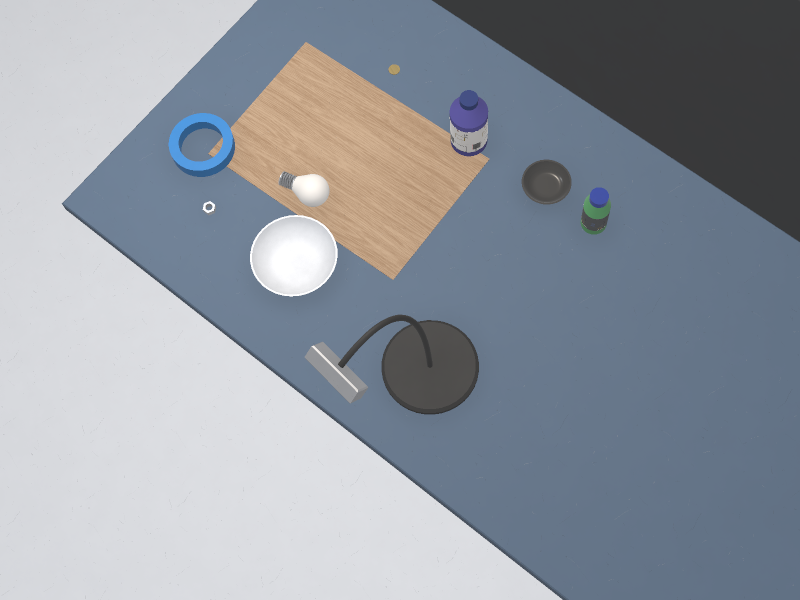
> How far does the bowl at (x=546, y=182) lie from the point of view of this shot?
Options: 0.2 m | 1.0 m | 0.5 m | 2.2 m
2.2 m
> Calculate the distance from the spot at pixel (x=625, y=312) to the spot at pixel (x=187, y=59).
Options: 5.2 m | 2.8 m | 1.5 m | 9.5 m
1.5 m
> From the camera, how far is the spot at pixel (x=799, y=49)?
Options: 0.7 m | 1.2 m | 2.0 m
2.0 m
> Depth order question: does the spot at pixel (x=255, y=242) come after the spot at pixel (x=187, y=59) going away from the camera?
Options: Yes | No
No
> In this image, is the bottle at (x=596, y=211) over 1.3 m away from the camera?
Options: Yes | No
Yes
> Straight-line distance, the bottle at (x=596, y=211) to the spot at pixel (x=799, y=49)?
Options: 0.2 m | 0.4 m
0.4 m
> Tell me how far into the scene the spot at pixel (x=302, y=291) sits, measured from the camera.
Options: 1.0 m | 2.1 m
2.1 m
